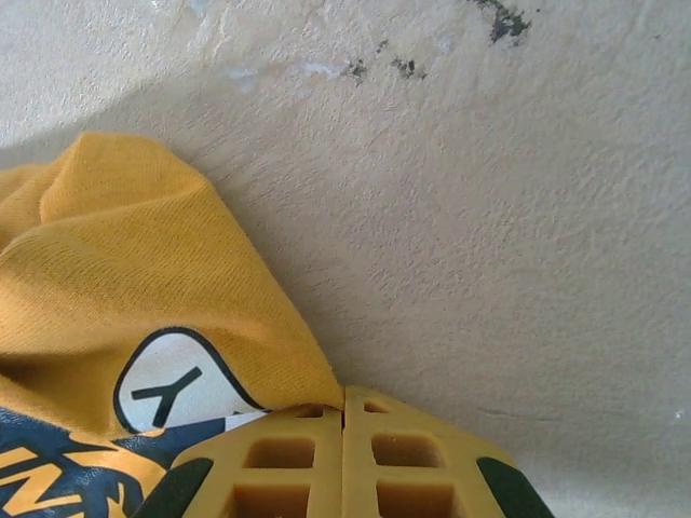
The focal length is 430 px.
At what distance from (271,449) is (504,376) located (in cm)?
4.5

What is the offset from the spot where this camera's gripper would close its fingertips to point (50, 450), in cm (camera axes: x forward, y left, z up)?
(0.6, 7.0, -1.2)

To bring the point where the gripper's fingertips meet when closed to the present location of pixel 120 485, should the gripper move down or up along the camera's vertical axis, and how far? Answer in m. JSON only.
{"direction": "down", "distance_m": 0.020}

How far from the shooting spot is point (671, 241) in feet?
0.219

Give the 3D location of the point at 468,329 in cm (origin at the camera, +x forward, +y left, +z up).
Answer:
(8.1, -2.4, -1.4)

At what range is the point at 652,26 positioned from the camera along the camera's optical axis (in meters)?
0.062

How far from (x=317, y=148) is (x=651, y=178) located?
0.057 meters

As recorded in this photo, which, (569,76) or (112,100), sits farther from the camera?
(112,100)

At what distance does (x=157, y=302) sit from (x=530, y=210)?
0.068 metres

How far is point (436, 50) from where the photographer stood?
2.85 inches

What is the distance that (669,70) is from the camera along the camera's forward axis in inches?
2.45

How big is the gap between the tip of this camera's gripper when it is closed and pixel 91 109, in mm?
93

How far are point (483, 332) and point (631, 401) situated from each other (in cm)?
2.7

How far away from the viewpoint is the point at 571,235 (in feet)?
0.235

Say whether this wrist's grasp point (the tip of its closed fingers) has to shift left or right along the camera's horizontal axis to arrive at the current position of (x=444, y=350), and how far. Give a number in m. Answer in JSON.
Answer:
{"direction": "right", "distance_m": 0.019}

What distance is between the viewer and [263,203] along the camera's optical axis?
0.091m

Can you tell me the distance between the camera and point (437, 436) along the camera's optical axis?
0.231 ft

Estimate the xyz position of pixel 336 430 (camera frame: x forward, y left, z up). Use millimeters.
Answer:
(73, 1, -30)

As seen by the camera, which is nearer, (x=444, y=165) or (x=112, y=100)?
(x=444, y=165)

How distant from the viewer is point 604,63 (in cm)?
6.5

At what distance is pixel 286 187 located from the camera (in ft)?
0.289

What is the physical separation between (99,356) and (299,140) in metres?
0.059

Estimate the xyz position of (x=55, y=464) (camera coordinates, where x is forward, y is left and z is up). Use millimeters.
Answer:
(101, 69, -50)

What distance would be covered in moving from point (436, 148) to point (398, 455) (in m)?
0.055
